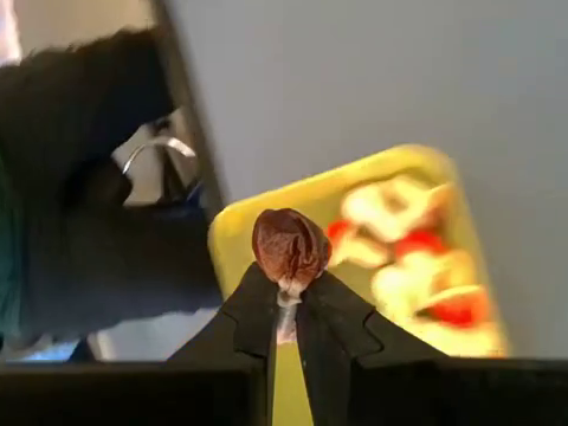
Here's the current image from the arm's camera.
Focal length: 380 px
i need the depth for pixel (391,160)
Around 215 millimetres.
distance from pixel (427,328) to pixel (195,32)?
Around 264 millimetres.
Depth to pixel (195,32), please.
Around 298 millimetres.
